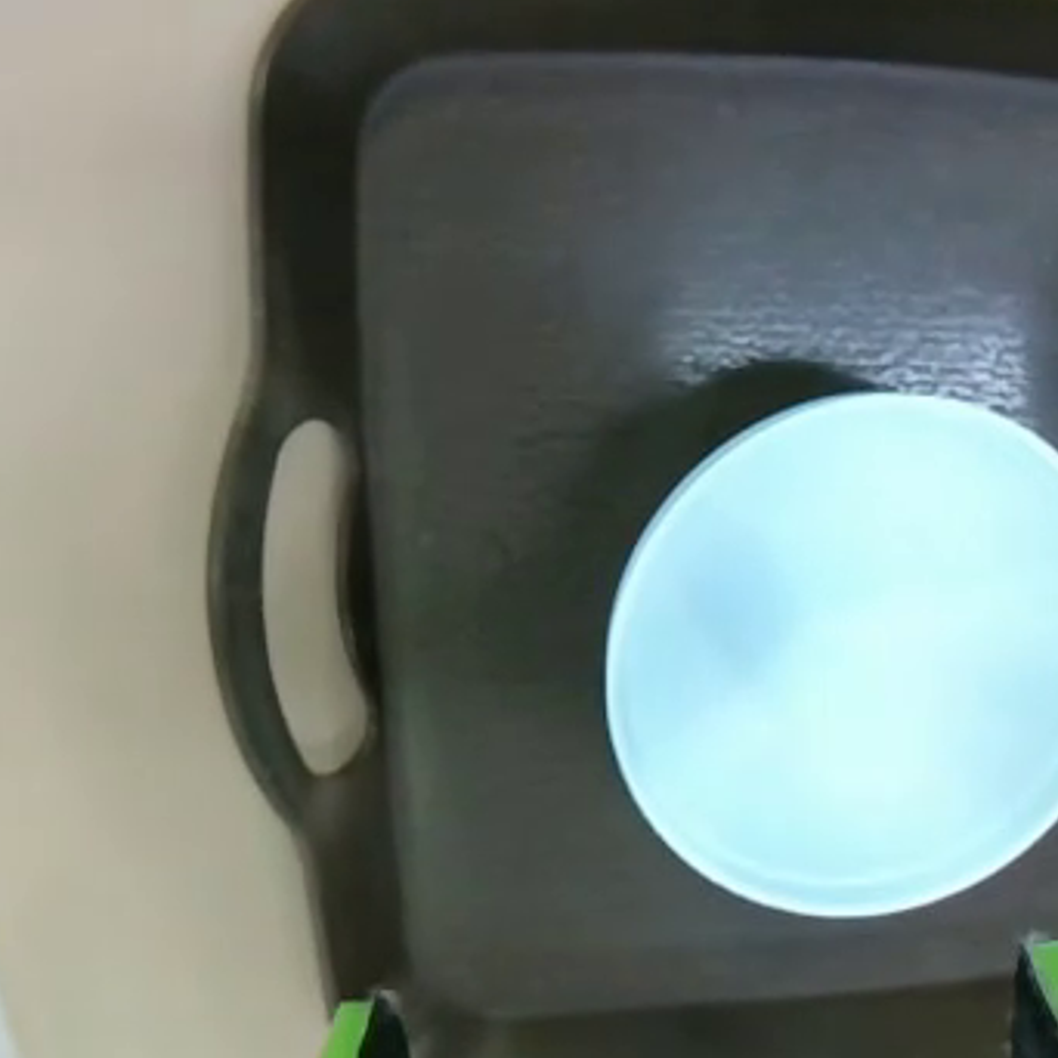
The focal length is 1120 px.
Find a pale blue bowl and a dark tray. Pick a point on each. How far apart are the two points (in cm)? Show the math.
Pale blue bowl: pixel (833, 546), depth ≈ 24.1 cm
Dark tray: pixel (598, 205), depth ≈ 24.7 cm
Gap in the image plane ≈ 9.4 cm
Depth gap = 24.7 − 24.1 = 0.6 cm
Straight-line distance = √(gap in the image plane² + depth gap²) = √(9.4² + 0.6²) = 9.4 cm
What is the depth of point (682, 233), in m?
0.251
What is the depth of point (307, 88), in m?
0.217
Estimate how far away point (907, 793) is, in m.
0.249
